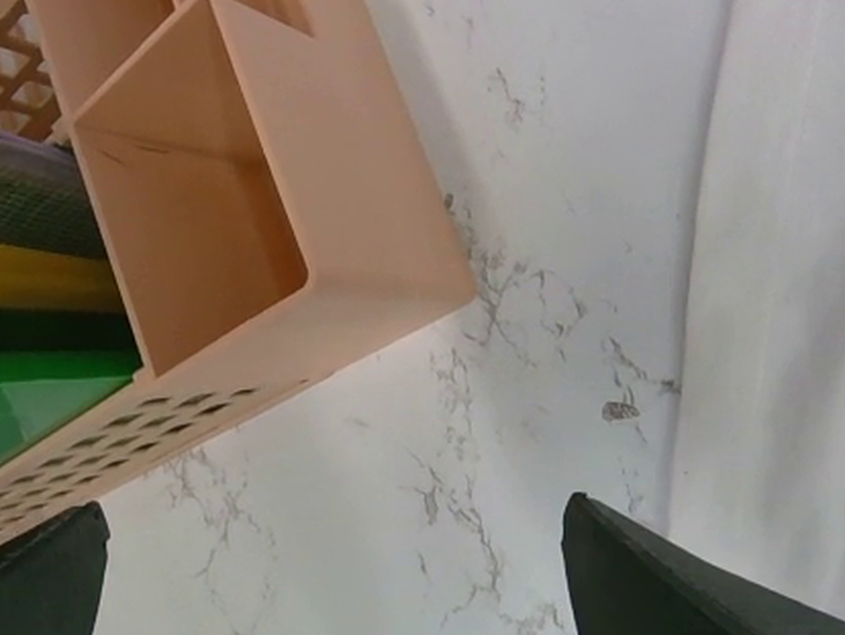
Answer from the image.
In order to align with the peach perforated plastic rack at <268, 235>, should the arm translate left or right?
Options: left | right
left
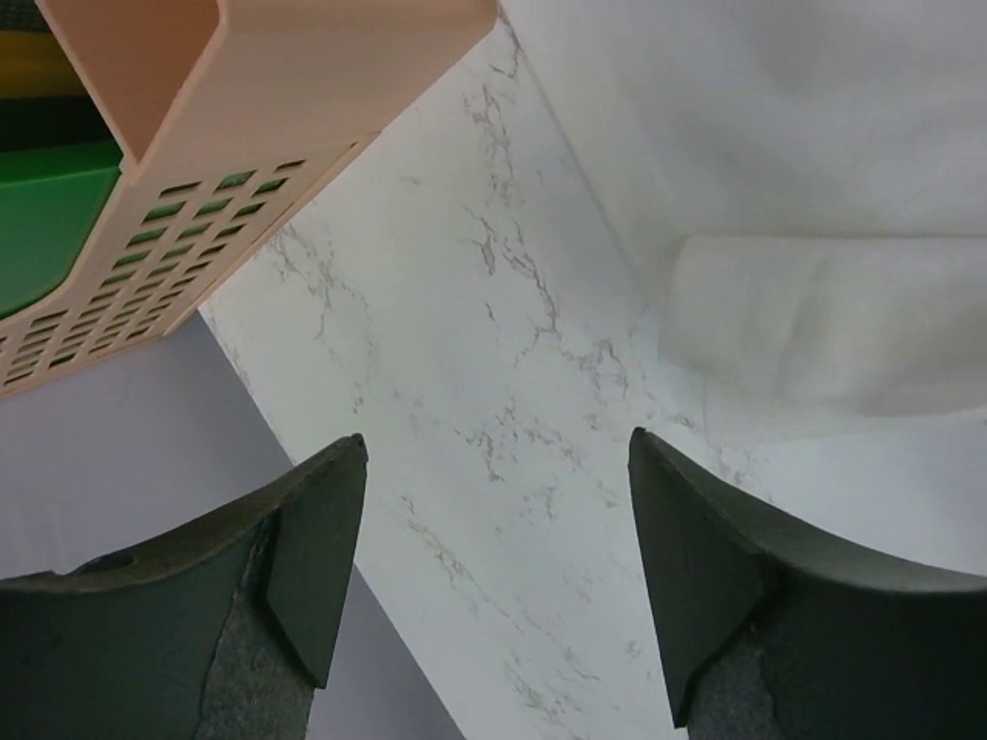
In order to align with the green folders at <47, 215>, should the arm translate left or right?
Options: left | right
left
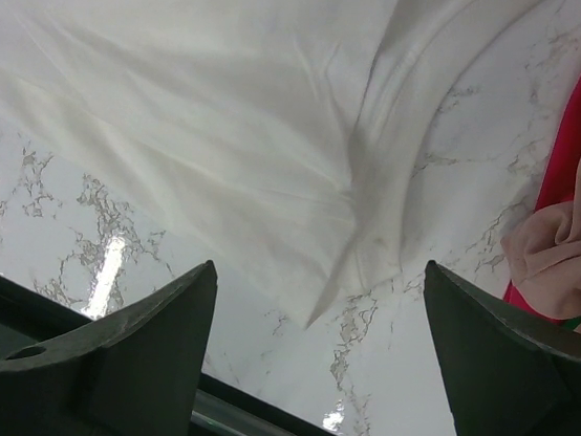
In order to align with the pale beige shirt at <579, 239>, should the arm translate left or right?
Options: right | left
right
